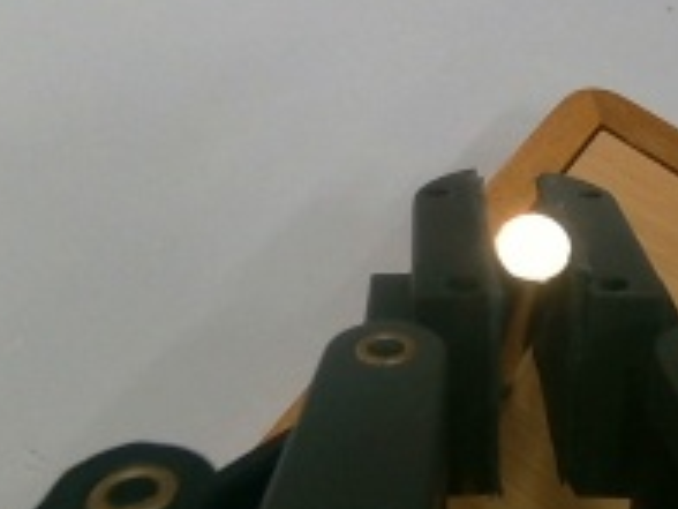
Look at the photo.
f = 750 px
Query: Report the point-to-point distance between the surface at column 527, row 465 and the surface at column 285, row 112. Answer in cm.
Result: 8.9
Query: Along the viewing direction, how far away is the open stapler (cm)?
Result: no open stapler in this image
